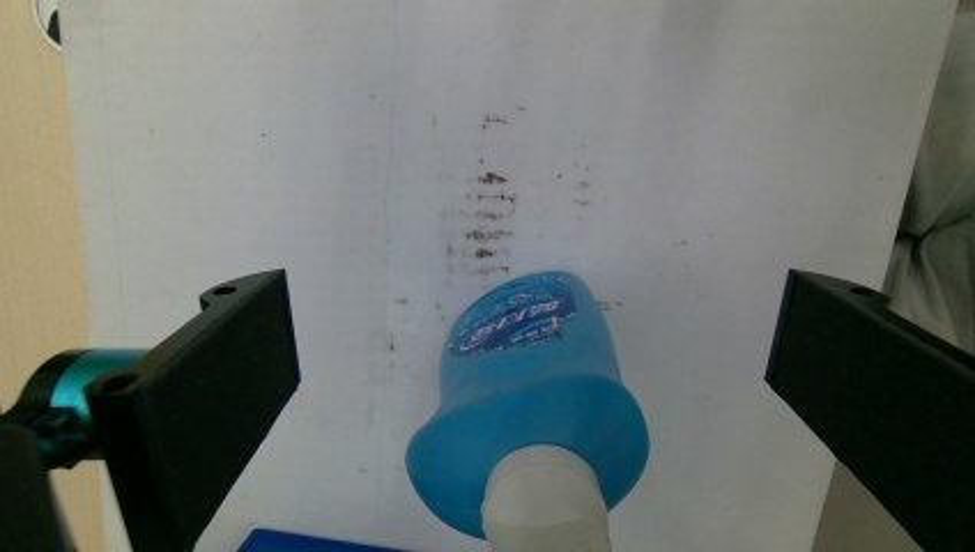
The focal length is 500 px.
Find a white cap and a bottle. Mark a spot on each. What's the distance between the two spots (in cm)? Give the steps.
White cap: pixel (543, 511), depth ≈ 12.1 cm
Bottle: pixel (530, 449), depth ≈ 14.0 cm
Gap across the image ≈ 0.9 cm
Depth gap = 14.0 − 12.1 = 1.9 cm
Total distance = √(gap across the image² + depth gap²) = √(0.9² + 1.9²) = 2.1 cm
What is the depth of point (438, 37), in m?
0.285
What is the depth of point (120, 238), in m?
0.321
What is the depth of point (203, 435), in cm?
7.0
